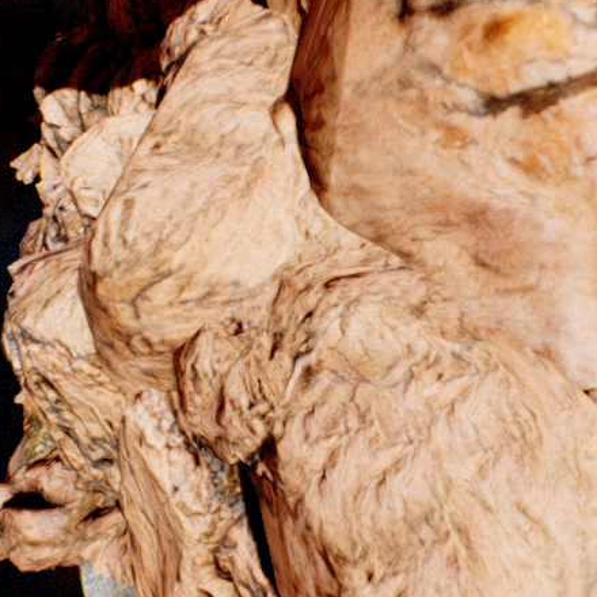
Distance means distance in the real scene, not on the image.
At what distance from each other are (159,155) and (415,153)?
420cm

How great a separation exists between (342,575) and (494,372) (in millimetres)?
2570

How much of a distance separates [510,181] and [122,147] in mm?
7986

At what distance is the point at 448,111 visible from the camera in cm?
518

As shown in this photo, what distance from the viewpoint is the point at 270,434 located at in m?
5.15

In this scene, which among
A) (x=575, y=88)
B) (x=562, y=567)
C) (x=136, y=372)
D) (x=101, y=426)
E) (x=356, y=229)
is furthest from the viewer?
(x=101, y=426)

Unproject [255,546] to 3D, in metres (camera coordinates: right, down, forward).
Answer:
(-0.74, 4.32, 7.79)

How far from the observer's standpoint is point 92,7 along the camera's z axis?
17.7m

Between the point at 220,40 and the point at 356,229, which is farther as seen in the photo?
the point at 220,40

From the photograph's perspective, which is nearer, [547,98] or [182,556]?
[547,98]

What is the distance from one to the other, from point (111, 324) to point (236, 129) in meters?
3.81

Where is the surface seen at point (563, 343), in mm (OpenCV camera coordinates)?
(3410, 576, 5458)

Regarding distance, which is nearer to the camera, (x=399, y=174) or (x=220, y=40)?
(x=399, y=174)

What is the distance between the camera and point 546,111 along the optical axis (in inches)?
185

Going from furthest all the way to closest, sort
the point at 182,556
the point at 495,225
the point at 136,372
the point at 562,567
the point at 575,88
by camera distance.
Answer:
the point at 182,556 > the point at 136,372 > the point at 495,225 > the point at 575,88 > the point at 562,567

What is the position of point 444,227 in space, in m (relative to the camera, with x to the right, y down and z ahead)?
(2.01, -0.99, 5.85)

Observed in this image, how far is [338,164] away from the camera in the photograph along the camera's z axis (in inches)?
243

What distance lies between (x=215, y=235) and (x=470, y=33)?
4235 mm

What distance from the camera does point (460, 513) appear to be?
13.5 feet

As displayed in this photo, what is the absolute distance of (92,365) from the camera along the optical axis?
26.9 ft

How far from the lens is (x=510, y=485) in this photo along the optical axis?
13.7ft

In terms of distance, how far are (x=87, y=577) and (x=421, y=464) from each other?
11.4 meters

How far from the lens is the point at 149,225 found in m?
6.59
